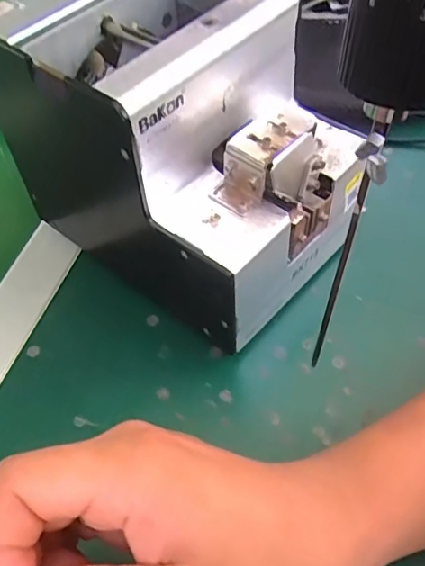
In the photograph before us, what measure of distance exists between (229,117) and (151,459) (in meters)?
0.185

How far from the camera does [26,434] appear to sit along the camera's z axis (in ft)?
0.998

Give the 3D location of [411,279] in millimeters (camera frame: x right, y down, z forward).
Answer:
(131, -2, 370)

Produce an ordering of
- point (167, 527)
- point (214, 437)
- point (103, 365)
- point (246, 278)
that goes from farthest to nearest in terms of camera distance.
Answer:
point (103, 365), point (214, 437), point (246, 278), point (167, 527)

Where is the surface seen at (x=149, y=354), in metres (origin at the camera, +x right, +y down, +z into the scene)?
(-0.038, 0.044, 0.333)

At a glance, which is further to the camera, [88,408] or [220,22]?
[88,408]

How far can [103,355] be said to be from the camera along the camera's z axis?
33.4 centimetres

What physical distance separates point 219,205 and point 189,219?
0.017 meters

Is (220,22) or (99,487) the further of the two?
(220,22)

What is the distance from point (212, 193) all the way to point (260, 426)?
12.7cm

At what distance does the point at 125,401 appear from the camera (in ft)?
1.024

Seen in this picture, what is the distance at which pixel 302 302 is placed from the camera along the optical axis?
0.341 m

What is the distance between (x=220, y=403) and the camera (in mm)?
308

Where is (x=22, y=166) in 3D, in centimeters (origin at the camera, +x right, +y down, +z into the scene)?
(-11.9, -7.3, 35.6)

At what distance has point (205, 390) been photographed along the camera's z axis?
1.030 feet

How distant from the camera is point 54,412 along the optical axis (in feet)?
1.021

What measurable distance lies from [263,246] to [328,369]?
0.293 feet

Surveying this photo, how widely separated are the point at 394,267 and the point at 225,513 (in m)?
0.247

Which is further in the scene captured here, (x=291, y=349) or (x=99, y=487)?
(x=291, y=349)

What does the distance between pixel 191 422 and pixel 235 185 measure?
12.9 cm

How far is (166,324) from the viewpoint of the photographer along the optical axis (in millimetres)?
342

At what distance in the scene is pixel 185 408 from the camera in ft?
1.009

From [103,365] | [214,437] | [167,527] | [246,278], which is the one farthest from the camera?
[103,365]
